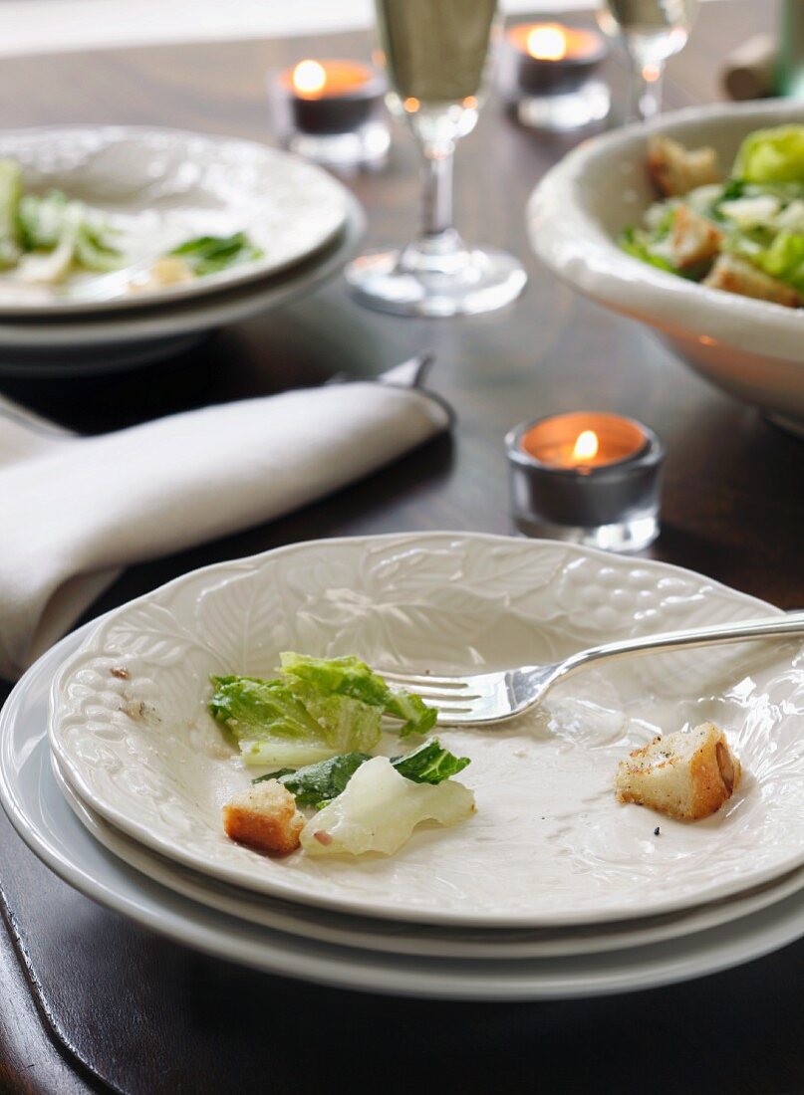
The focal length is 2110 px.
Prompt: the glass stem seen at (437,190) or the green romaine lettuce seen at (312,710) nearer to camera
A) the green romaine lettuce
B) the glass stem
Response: A)

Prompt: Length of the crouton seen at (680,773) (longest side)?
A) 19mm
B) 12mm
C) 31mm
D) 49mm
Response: C)

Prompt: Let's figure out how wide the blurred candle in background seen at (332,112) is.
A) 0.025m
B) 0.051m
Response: B)

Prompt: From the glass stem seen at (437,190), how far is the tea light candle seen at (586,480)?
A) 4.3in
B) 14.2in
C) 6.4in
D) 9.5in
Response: D)

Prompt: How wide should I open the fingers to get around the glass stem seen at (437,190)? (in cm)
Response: 1.2cm

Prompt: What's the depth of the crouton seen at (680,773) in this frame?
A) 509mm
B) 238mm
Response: A)

